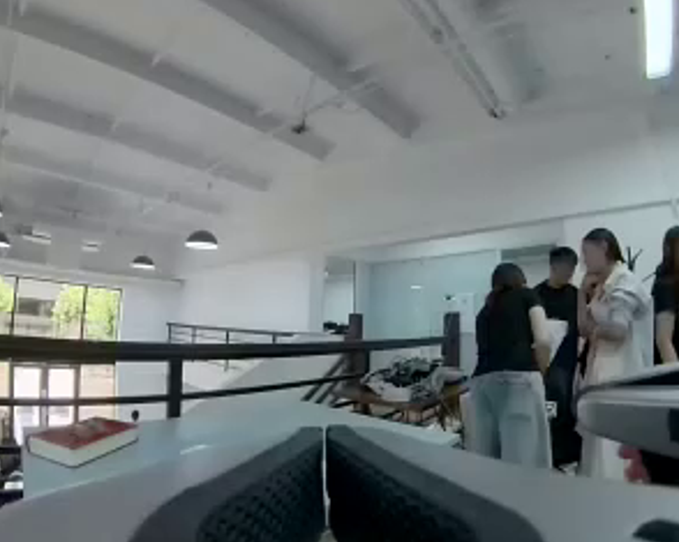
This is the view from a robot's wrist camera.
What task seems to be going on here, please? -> Possibly handling a book on a table
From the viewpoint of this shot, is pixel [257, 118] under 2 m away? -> no
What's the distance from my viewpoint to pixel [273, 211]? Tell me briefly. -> Around 6.1 m.
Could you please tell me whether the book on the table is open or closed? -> The book is closed and lying flat.
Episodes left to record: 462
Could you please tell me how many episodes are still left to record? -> 462 episodes
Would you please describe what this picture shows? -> A gripper's dark textured fingers point over a pale tabletop with a red-covered book on it, in a bright white room with dark railings, hanging lamps and a group of people standing on the right.
